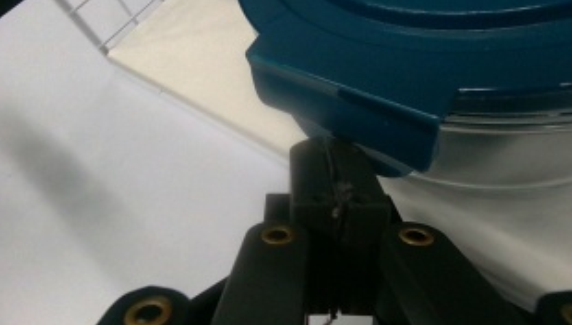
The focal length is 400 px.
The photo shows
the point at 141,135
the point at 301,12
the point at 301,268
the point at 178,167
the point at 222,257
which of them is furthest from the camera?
the point at 141,135

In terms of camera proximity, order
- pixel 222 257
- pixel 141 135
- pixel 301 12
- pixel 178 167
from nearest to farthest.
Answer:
pixel 301 12, pixel 222 257, pixel 178 167, pixel 141 135

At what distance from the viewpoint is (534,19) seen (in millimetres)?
76

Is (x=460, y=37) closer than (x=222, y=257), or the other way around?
(x=460, y=37)

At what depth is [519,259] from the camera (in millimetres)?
115

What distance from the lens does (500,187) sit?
0.127 m

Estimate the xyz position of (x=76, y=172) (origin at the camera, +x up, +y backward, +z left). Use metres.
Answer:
(-0.006, -0.219, 0.115)

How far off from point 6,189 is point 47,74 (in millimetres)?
101

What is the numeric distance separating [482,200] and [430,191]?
16 millimetres

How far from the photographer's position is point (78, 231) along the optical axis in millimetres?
194

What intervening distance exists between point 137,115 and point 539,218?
0.659ft

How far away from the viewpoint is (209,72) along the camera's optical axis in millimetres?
209

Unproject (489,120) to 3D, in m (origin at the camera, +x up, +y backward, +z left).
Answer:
(0.008, -0.075, -0.038)

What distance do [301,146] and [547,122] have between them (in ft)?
0.163

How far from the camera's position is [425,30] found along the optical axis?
0.279 feet

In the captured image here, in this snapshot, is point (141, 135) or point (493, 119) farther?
point (141, 135)

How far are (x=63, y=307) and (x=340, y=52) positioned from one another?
16.2cm

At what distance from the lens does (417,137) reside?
7.7cm

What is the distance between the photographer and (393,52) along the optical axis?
84mm

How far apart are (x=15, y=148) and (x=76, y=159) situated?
58 mm

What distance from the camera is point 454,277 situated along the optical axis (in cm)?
6.3

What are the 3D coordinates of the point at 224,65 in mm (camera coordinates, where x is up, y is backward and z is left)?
(51, -209, 32)
